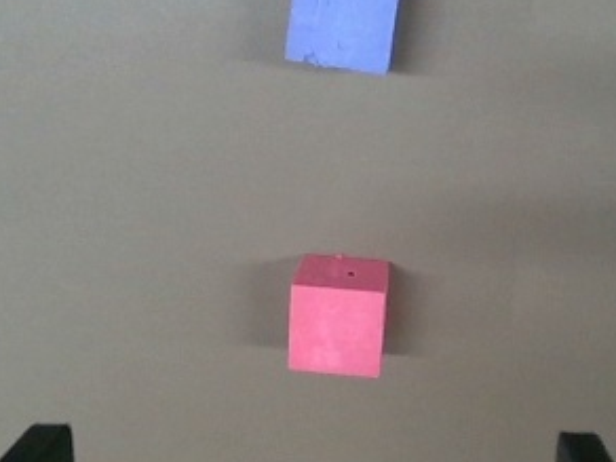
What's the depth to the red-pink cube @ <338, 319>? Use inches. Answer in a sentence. Measured from the camera, the red-pink cube @ <338, 319> is 20.4in away.
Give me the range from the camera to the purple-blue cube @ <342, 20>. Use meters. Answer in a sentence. From the viewpoint of this photo, the purple-blue cube @ <342, 20> is 0.478m away.
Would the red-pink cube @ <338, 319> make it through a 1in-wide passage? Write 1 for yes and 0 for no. 0
